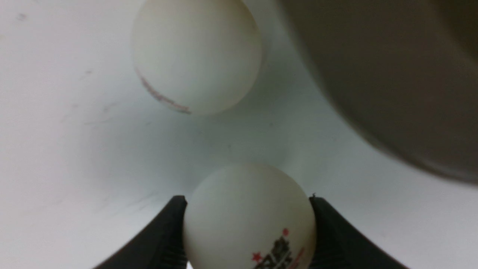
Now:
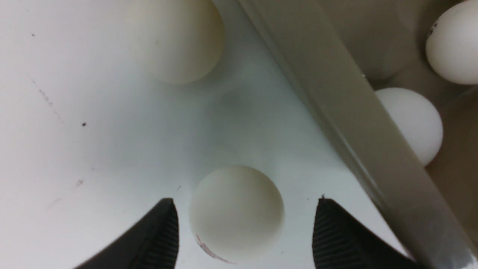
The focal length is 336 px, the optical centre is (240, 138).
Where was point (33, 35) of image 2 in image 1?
out of view
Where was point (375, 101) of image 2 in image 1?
moved
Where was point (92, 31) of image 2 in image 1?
out of view
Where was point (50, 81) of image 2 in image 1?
out of view
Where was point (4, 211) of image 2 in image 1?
out of view
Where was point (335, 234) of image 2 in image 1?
on the gripper
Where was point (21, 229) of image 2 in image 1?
out of view
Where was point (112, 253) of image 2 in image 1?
on the gripper
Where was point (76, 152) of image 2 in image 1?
out of view
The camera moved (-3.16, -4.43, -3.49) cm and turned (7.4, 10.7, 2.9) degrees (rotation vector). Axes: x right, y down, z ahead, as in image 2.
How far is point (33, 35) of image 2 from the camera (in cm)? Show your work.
Match in image 1: out of view, so can't triangulate
Estimated depth ≈ 14.7 cm
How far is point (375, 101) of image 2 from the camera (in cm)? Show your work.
Match in image 1: it moved, so can't triangulate
Estimated depth ≈ 6.9 cm
